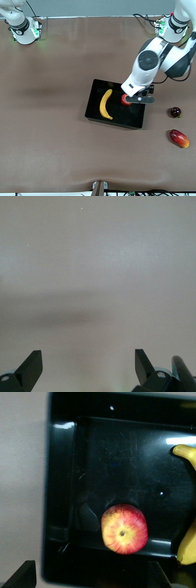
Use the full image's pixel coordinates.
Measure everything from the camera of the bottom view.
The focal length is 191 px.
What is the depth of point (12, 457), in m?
0.320
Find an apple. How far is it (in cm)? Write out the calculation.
Position in the image: (125, 528)
Opposite edges: (101, 529), (147, 529)
Span in pixels = 147 - 101 = 46 px
Real span ~ 6.5 cm
Distance from the camera = focal length * real span / span in pixels = 191 * 6.5 / 46 = 27.0 cm
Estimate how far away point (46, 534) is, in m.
0.244
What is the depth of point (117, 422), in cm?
29.5
